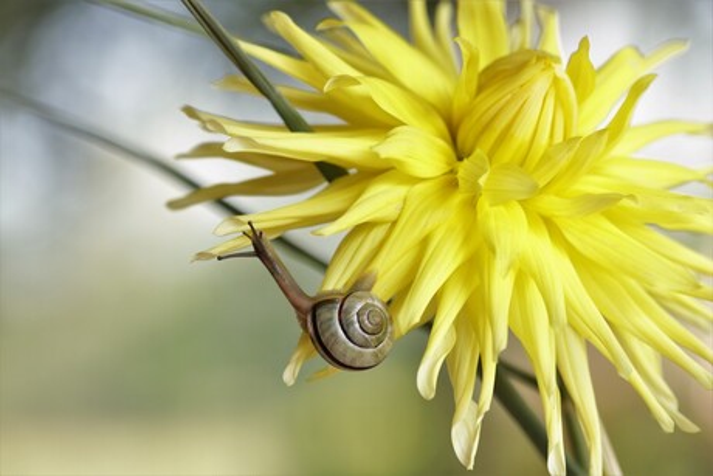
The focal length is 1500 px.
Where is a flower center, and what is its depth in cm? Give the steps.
Position in the image: (518, 109)
Edge pixels: (464, 157), (563, 68)
Size in pixels = sqrt((563 - 464)^2 + (157 - 68)^2) = 133 px
Actual size: about 3.2 cm
Depth = focal length * actual size / size in pixels = 1500 * 3.2 / 133 = 36.1 cm
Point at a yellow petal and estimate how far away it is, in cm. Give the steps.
Position in the image: (316, 148)
Edge pixels: (225, 143), (388, 163)
Size in pixels = sqrt((388 - 225)^2 + (163 - 143)^2) = 164 px
Actual size: about 3.8 cm
Depth = focal length * actual size / size in pixels = 1500 * 3.8 / 164 = 34.8 cm
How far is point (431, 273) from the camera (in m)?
0.347
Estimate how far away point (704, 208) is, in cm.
35.9
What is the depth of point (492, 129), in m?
0.366
